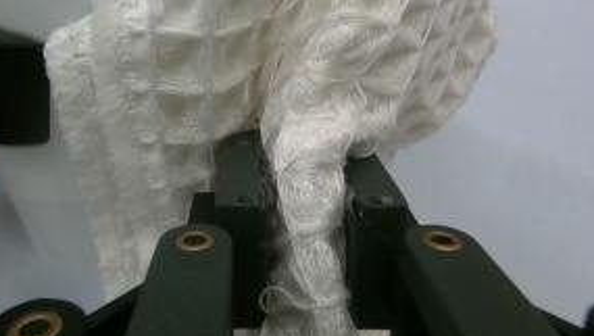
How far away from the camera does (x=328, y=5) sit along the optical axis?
8.7 centimetres

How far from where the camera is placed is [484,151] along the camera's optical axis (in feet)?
0.769

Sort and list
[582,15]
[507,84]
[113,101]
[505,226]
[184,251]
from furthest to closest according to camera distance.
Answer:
[582,15]
[507,84]
[505,226]
[113,101]
[184,251]

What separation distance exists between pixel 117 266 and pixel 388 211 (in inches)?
2.86

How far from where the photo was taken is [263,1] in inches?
3.42

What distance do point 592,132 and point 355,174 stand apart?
20.3 centimetres

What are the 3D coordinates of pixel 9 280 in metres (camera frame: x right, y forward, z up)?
(-0.133, 0.200, -0.052)

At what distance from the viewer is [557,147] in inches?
9.17

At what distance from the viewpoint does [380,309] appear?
3.22 inches

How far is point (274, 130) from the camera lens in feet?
0.295

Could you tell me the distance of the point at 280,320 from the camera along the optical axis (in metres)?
0.081

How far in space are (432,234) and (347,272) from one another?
0.056 ft

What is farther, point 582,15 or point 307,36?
point 582,15

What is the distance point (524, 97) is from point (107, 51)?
0.240 meters

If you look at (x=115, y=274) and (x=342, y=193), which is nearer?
(x=342, y=193)

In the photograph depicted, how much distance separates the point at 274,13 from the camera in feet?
0.293

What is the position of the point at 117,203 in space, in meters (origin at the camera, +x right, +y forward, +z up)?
(-0.042, 0.103, -0.008)

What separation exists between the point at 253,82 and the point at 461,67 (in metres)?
0.067

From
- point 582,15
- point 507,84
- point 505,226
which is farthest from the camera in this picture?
point 582,15

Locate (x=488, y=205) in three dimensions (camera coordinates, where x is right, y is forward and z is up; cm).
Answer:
(8.5, 21.2, -1.6)

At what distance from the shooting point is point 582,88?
10.30 inches

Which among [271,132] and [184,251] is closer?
[184,251]

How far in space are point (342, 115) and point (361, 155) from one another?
0.033 ft
